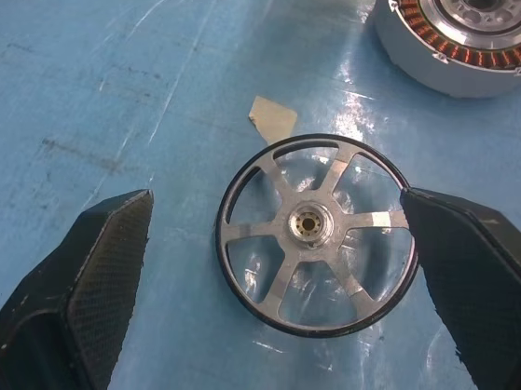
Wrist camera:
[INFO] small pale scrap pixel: <272, 117>
